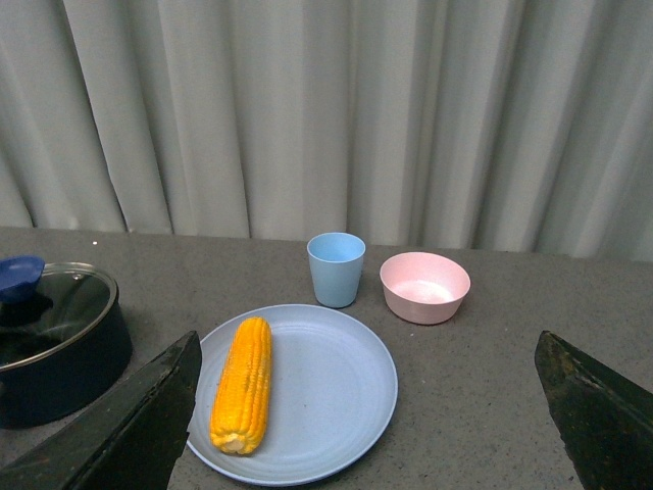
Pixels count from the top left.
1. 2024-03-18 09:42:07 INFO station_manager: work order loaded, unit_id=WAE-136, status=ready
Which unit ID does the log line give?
WAE-136
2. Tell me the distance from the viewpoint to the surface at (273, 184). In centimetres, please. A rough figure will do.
69
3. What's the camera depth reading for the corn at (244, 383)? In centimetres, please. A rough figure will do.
38
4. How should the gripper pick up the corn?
Grasp it gently across its narrow middle and lift it straight up so it doesn't roll.
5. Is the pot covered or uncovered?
The pot is covered with its lid.
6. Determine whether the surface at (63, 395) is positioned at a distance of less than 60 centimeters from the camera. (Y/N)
Y
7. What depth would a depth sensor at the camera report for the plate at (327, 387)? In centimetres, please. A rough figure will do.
44
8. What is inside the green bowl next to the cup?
The bowl is pink, not green, and it looks empty.
